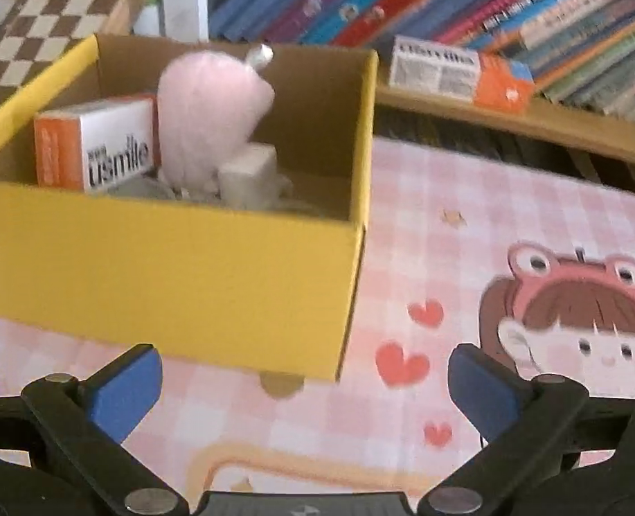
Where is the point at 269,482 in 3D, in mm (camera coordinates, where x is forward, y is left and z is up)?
(250, 24, -117)

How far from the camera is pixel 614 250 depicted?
1.332 ft

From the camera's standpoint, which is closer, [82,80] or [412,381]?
[412,381]

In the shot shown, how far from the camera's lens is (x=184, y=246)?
231 mm

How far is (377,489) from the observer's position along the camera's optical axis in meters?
0.251

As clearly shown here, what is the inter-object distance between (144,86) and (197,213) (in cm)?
24.1

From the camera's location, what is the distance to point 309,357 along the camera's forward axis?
0.281 meters

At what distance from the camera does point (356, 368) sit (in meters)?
0.305

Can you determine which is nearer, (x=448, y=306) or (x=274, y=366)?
(x=274, y=366)

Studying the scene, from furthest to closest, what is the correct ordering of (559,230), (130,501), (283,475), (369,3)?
(369,3)
(559,230)
(283,475)
(130,501)

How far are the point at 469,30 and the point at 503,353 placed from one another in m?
0.349

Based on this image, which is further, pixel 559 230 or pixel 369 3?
pixel 369 3

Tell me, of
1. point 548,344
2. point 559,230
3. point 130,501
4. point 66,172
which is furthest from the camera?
point 559,230

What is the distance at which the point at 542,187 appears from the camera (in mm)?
464

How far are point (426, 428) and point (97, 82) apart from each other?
37.1 centimetres

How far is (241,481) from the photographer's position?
24.8 cm

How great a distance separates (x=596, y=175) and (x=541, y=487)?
0.667m

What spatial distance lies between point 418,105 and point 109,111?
30.7cm

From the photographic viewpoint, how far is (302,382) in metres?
0.294

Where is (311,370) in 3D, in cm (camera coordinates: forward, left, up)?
(28.9, 0.3, -6.4)

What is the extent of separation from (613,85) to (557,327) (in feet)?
1.073

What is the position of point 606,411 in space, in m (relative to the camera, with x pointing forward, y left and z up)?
(0.078, -0.051, -0.028)

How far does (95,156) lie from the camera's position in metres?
0.294
